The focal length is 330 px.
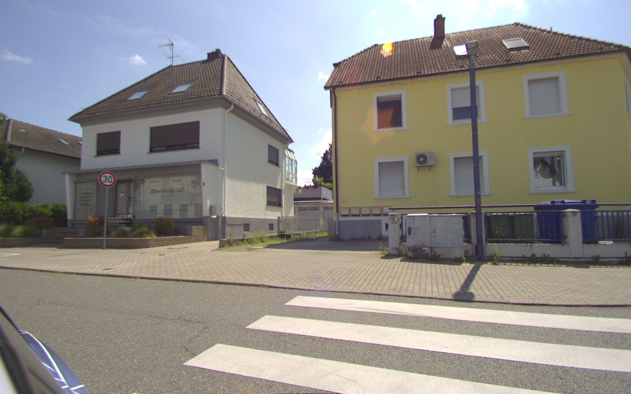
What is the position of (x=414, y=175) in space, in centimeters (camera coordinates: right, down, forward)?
(461, -86, 1453)

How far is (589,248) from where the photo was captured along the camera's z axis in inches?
311

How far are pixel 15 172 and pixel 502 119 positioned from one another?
2969cm

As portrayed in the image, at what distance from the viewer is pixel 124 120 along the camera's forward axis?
1962cm

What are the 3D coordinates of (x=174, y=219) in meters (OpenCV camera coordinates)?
(-7.21, 1.21, 17.32)

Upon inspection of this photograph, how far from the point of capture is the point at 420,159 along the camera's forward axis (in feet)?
46.0

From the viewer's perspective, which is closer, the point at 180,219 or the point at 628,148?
the point at 628,148

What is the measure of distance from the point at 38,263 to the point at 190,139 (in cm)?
1013

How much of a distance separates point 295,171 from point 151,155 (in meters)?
12.2

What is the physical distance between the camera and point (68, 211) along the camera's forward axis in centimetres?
1941

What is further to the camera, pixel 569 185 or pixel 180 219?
pixel 180 219

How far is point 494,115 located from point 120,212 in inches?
796

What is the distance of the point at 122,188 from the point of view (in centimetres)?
1956

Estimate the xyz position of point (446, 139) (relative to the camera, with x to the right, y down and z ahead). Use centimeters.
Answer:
(592, -238, 1428)

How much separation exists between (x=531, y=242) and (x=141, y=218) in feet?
58.4

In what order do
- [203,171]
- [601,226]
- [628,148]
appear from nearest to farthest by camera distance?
1. [601,226]
2. [628,148]
3. [203,171]

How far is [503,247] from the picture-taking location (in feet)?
27.3

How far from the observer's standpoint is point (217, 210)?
17.2m

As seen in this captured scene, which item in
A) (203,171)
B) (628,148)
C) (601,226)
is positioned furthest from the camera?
(203,171)

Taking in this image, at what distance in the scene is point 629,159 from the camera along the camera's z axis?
40.6ft

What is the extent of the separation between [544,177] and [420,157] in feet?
16.1

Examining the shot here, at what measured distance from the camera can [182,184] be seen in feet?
57.0

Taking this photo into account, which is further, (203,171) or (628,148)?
(203,171)
